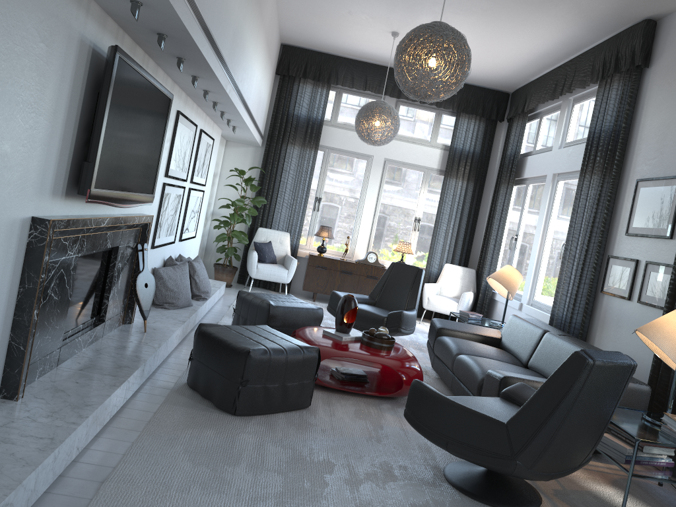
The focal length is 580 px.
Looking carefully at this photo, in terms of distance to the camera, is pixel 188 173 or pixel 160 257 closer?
pixel 160 257

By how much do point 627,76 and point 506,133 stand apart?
3139mm

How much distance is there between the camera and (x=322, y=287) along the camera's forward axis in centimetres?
764

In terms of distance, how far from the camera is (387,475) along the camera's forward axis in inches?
108

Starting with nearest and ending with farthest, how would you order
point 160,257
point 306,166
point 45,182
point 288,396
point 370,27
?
point 45,182
point 288,396
point 160,257
point 370,27
point 306,166

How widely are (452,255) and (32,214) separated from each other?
6.40 metres

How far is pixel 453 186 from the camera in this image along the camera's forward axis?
809cm

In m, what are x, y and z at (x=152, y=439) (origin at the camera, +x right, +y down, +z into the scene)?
(-0.84, 0.95, 2.66)

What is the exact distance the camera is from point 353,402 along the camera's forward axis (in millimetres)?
3763

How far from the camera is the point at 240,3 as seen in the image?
409 cm

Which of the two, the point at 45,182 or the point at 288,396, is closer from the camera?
the point at 45,182

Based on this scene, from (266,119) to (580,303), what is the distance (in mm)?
4694

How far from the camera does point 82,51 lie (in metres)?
2.57

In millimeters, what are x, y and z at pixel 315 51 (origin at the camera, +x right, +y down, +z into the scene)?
(-297, -2391, 7849)

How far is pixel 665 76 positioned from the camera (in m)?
4.67

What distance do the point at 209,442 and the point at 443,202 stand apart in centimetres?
589

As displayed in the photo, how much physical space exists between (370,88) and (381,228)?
6.29 feet

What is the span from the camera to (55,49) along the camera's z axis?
7.59 feet

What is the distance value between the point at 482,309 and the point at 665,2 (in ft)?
13.5

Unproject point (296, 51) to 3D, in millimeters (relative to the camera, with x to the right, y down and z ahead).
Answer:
(-562, -2387, 7836)

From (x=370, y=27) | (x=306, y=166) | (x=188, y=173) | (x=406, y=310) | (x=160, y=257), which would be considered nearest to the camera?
(x=160, y=257)

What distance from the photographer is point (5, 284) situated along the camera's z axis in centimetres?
229

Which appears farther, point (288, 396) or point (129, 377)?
point (288, 396)
